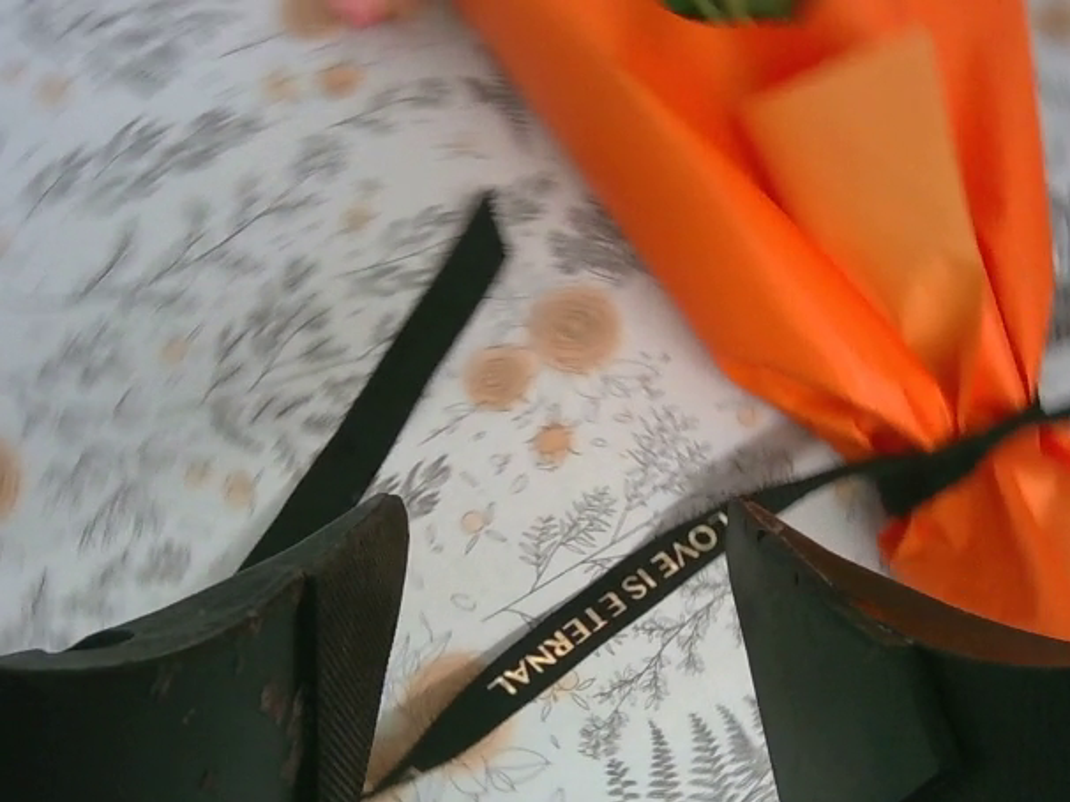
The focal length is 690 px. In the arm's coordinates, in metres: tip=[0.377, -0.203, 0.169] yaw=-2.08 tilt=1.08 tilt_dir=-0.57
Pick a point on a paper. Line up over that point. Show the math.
Paper: at (848, 212)
Spot straight below the gripper: (527, 542)
Offset right in the picture ≈ 0.117 m
Offset up in the picture ≈ 0.120 m
Picture right, in the arm's axes = (cos(yaw), sin(yaw)) = (cos(-2.08), sin(-2.08)) = (-0.487, -0.873)
Picture up, in the arm's axes = (-sin(yaw), cos(yaw)) = (0.873, -0.487)
Move = offset right × picture right + offset up × picture up = 0.117 × (-0.487, -0.873) + 0.120 × (0.873, -0.487) = (0.048, -0.161) m
Target = tip + move = (0.377, -0.203) + (0.048, -0.161) = (0.425, -0.364) m
Distance to move = √(0.048² + (-0.161)²) = 0.168 m
Already lined up (within 0.02 m)? 0.168 ≥ 0.02, so no
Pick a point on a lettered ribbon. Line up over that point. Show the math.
Lettered ribbon: at (601, 610)
Spot straight below the gripper: (527, 542)
Offset right in the picture ≈ 0.032 m
Offset up in the picture ≈ -0.029 m
Picture right, in the arm's axes = (cos(yaw), sin(yaw)) = (cos(-2.08), sin(-2.08)) = (-0.487, -0.873)
Picture up, in the arm's axes = (-sin(yaw), cos(yaw)) = (0.873, -0.487)
Move = offset right × picture right + offset up × picture up = 0.032 × (-0.487, -0.873) + (-0.029) × (0.873, -0.487) = (-0.041, -0.014) m
Target = tip + move = (0.377, -0.203) + (-0.041, -0.014) = (0.336, -0.217) m
Distance to move = √((-0.041)² + (-0.014)²) = 0.043 m
Already lined up (within 0.02 m)? 0.043 ≥ 0.02, so no
